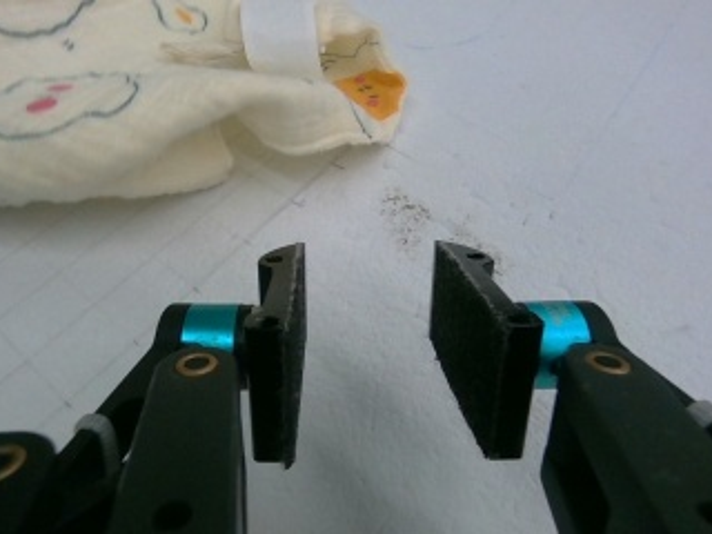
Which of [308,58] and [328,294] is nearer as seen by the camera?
[328,294]

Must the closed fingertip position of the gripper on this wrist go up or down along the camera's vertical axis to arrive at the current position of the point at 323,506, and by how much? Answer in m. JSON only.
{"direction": "down", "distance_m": 0.050}

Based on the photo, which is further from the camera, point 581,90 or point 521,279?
point 581,90

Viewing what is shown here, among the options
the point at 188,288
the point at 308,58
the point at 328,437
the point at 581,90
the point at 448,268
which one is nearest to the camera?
the point at 448,268

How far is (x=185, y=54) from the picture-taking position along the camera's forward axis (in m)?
0.210

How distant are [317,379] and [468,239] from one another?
7.1 cm

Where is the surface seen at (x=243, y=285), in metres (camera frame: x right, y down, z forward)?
(-0.036, 0.006, 0.153)

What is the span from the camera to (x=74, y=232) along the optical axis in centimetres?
16.1

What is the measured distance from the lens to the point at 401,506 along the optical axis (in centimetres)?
11.9

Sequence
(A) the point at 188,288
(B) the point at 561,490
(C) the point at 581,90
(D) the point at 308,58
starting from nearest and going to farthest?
(B) the point at 561,490, (A) the point at 188,288, (D) the point at 308,58, (C) the point at 581,90

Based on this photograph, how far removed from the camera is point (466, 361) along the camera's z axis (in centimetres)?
9.2

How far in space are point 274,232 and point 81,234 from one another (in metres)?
0.068

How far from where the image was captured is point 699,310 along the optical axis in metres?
0.157

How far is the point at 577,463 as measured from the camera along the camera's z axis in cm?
6.9

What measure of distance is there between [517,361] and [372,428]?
6.3cm

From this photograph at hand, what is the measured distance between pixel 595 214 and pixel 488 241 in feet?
0.139

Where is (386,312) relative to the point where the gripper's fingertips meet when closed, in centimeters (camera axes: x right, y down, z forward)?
(0.9, 0.6, 3.7)

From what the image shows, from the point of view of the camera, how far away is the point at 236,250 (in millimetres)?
161

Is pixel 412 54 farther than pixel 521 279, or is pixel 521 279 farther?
pixel 412 54

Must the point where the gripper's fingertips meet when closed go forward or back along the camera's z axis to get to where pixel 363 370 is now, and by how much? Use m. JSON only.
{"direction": "forward", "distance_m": 0.026}

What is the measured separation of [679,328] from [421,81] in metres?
0.139

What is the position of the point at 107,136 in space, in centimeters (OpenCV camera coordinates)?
(-7.8, -4.1, 14.6)

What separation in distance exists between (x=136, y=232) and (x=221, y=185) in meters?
0.035

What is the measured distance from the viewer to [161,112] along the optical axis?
0.489 ft

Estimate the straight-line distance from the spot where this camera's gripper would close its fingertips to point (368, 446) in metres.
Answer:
0.041

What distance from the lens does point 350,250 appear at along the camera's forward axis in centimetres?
16.3

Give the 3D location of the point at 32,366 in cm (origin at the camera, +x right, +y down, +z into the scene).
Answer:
(-9.4, 2.9, 13.3)
